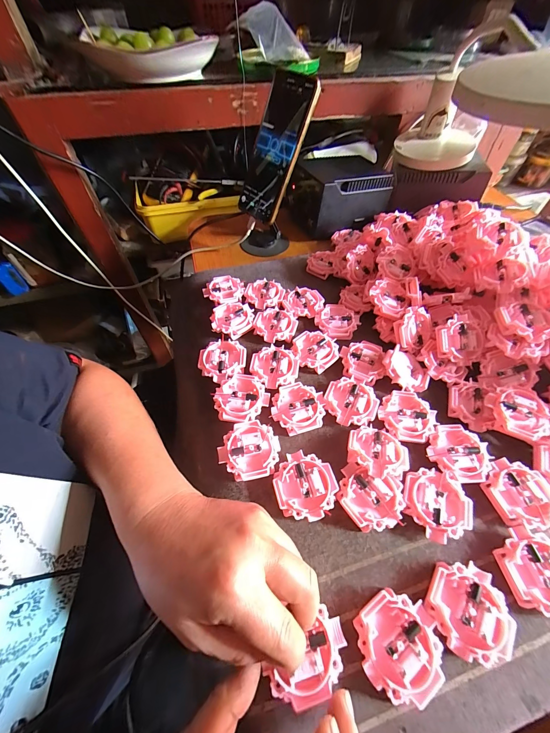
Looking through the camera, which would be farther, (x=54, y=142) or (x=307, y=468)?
(x=54, y=142)

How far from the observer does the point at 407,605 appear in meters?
0.195

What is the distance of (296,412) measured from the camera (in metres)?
0.276

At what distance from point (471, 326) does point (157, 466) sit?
0.345m

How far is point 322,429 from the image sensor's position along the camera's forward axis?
282 mm

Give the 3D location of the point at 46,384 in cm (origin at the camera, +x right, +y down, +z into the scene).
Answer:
(-19.6, 1.5, 23.9)

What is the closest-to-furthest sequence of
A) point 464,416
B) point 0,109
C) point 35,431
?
point 35,431
point 464,416
point 0,109

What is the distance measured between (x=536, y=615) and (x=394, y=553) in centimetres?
10.2

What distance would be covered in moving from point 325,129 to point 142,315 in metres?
0.637

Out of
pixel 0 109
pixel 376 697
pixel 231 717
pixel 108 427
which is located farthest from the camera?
pixel 0 109

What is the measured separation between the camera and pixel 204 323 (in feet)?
1.185

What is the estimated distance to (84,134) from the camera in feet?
1.311

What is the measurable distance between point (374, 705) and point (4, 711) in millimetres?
226

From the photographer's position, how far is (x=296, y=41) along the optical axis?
496mm

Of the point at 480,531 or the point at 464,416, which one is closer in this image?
the point at 480,531

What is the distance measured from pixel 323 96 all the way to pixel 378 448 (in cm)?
54.5

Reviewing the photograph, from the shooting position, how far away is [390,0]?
54.6cm

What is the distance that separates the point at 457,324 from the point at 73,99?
569mm

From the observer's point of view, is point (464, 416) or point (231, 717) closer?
point (231, 717)

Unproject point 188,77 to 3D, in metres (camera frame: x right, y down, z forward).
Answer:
(-0.123, -0.411, 0.398)

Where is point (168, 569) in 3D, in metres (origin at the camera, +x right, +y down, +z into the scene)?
(-0.062, 0.118, 0.163)

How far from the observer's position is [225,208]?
55.5cm

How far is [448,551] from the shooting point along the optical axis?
0.225 m
